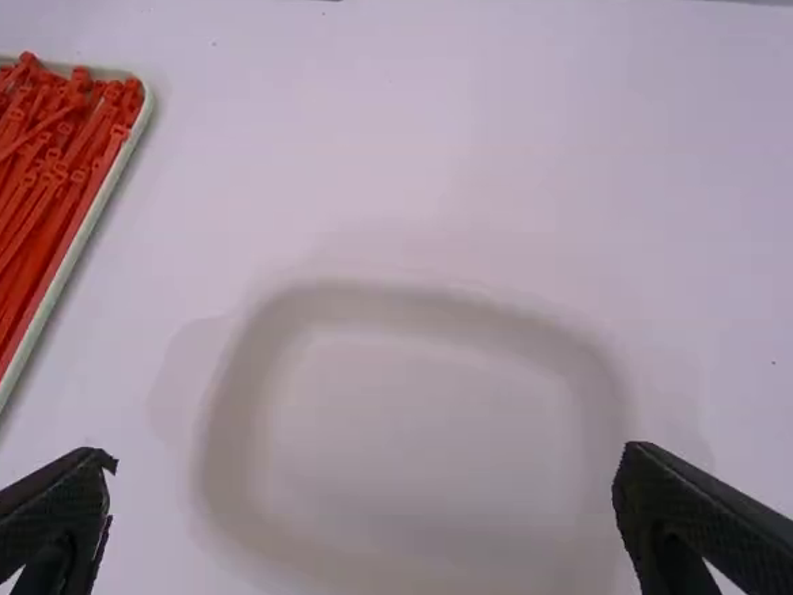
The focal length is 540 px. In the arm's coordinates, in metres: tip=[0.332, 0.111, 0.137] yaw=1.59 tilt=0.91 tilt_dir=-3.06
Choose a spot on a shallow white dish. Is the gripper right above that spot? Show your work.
Shallow white dish: at (401, 424)
Spot straight below the gripper: (400, 515)
Error right in the image ≈ 0.002 m
Error up in the image ≈ 0.042 m
Image right, in the arm's axes = (cos(yaw), sin(yaw)) = (cos(1.59), sin(1.59)) = (-0.019, 1.000)
Image up, in the arm's axes = (-sin(yaw), cos(yaw)) = (-1.000, -0.019)
Move = error right * image right + error up * image up = 0.002 * (-0.019, 1.000) + 0.042 * (-1.000, -0.019) = (-0.042, 0.001) m
New position = tip + move = (0.332, 0.111) + (-0.042, 0.001) = (0.290, 0.112) m
Distance to move = sqrt((-0.042)^2 + 0.001^2) = 0.042 m
Lined up (within 0.02 m)? 0.042 >= 0.02, so no
